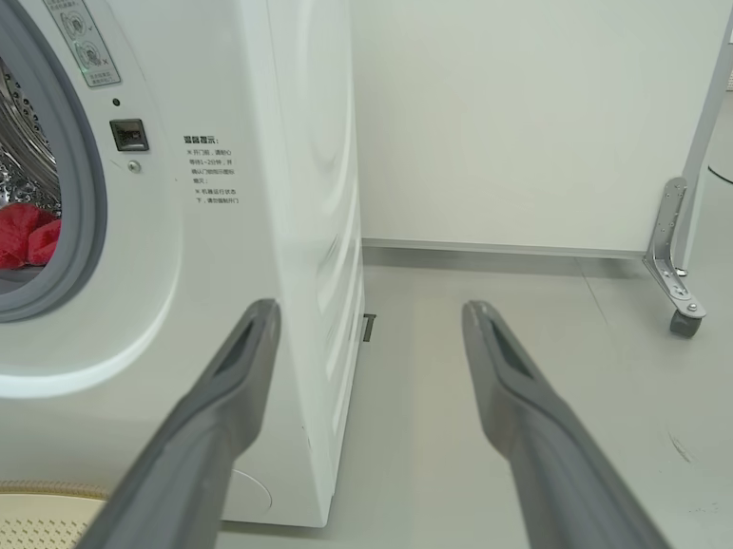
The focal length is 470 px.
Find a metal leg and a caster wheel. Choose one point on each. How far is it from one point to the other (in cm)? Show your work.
Metal leg: at (659, 260), depth ≈ 85.8 cm
Caster wheel: at (684, 325), depth ≈ 76.2 cm
Gap across the image ≈ 11.2 cm
Depth gap = 85.8 − 76.2 = 9.6 cm
Total distance = √(gap across the image² + depth gap²) = √(11.2² + 9.6²) = 14.8 cm
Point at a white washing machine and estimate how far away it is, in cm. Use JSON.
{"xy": [97, 73], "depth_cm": 27.9}
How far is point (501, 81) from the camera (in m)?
0.750
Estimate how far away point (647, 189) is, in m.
0.815
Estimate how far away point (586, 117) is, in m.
0.762
